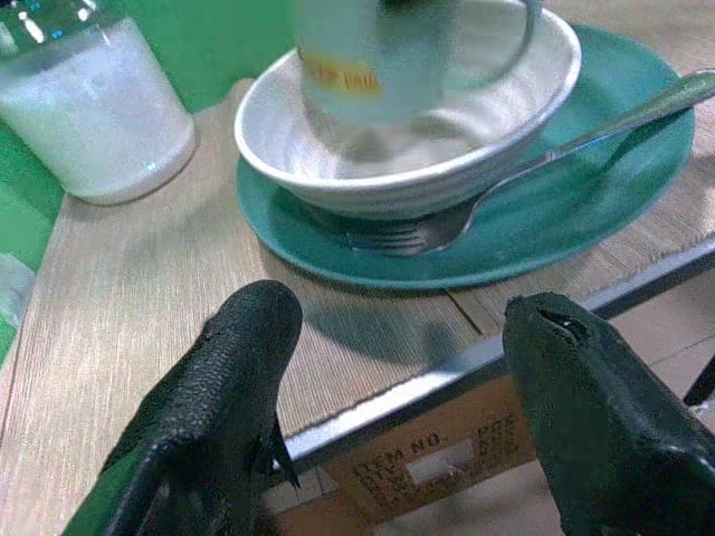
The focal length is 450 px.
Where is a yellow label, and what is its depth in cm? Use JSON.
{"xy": [353, 78], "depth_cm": 20.0}
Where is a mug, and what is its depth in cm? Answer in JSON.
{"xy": [381, 60], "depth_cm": 19.2}
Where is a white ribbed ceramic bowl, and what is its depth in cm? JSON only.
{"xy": [489, 116], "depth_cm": 22.3}
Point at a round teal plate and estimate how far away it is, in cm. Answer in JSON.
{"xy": [589, 194], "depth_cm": 20.1}
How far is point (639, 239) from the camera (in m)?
0.20
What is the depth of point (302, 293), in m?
0.23
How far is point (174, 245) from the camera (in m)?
0.28
